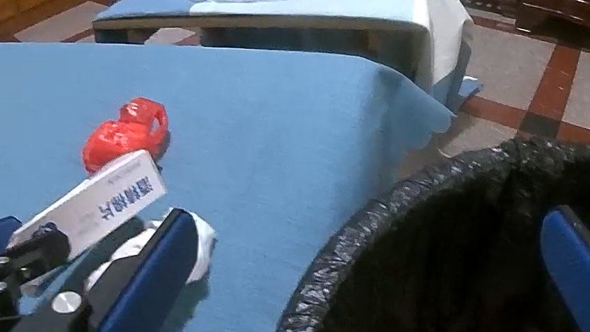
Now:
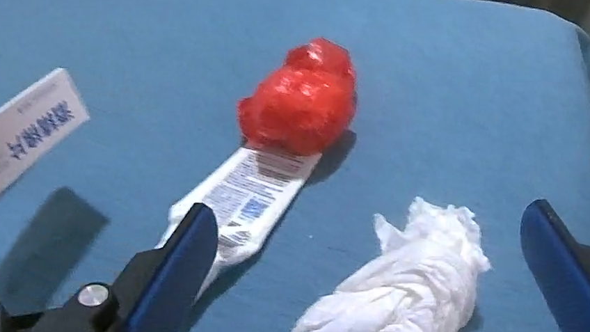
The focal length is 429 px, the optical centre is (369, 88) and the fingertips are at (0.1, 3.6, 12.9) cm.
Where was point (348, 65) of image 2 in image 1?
[161, 116]
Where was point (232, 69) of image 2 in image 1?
[91, 123]
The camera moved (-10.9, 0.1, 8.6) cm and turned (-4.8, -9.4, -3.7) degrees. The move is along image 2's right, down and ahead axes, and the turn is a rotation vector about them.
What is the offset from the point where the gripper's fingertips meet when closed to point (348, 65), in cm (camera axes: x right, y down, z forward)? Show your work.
Match in image 1: (161, 116)
Lens distortion: too large to triangulate
Estimated depth ≈ 26.9 cm
Right of the camera = (x - centre x) × depth / focal length = (348 - 369) × 26.9 / 429 = -1.3 cm
Down from the camera = (y - centre y) × depth / focal length = (65 - 88) × 26.9 / 429 = -1.4 cm
From the fingertips = (right, down, depth) - fingertips = (-1.3, -1.4, 26.9) - (0.1, 3.6, 12.9) = (-1.4, -5.0, 14.0) cm
Would closing now pinch that exact spot? no
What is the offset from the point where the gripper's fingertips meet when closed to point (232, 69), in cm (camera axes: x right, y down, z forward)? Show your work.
Match in image 1: (91, 123)
Lens distortion: too large to triangulate
Estimated depth ≈ 32.0 cm
Right of the camera ≈ -10.6 cm
Down from the camera ≈ -1.5 cm
From the fingertips = (right, down, depth) - fingertips = (-10.6, -1.5, 32.0) - (0.1, 3.6, 12.9) = (-10.7, -5.1, 19.1) cm
Would closing now pinch that exact spot? no
